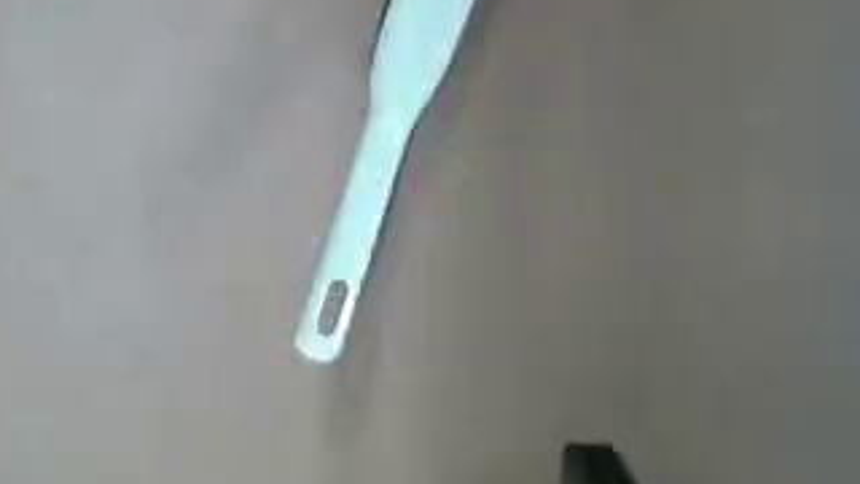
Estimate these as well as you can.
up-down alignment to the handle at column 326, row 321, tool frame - 9.2 cm down
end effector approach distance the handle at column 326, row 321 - 35.0 cm
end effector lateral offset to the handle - 0.7 cm right
